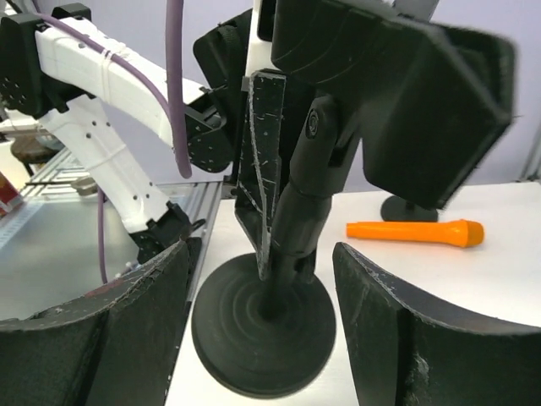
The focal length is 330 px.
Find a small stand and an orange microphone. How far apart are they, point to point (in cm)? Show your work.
Small stand: pixel (397, 209), depth ≈ 66.6 cm
Orange microphone: pixel (461, 233), depth ≈ 56.5 cm
Difference in the image plane ≈ 8.2 cm
Depth difference = 66.6 − 56.5 = 10.1 cm
Distance = √(difference in the image plane² + depth difference²) = √(8.2² + 10.1²) = 13.0 cm
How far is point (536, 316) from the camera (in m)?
0.472
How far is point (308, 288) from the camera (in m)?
0.255
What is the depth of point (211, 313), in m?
0.239
